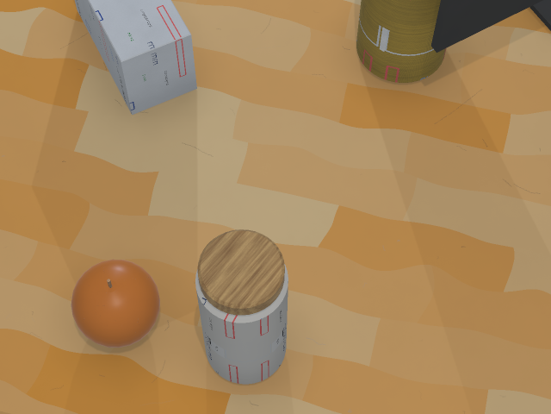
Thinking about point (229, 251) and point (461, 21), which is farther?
point (461, 21)

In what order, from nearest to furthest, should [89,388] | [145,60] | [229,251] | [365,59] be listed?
[229,251], [89,388], [145,60], [365,59]

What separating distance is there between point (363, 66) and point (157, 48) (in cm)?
19.5

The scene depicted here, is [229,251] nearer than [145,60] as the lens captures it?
Yes

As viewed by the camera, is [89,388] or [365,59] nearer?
[89,388]

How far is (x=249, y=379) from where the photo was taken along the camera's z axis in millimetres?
785

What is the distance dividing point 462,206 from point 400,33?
0.152m

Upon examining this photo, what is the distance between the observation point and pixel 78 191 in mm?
882

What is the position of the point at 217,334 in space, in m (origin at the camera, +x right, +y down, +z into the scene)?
(-0.040, 0.087, 0.721)

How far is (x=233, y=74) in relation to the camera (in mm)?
940

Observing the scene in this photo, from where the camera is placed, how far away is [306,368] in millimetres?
807

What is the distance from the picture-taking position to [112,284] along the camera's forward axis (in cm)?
77.3

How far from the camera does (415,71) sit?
91.5 cm

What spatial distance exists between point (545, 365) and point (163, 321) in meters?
0.297

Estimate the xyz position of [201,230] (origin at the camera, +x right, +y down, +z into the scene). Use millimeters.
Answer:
(-60, 19, 864)

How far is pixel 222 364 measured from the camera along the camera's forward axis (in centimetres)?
77.0

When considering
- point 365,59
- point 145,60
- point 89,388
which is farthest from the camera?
point 365,59

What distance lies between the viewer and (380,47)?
2.938 ft

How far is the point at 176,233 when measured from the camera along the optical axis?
86.3 cm

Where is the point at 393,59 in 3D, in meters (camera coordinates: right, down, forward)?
(0.101, -0.126, 0.901)

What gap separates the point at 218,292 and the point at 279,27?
0.364 meters

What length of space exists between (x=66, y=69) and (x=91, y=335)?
0.276 m

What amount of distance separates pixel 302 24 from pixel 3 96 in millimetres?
277
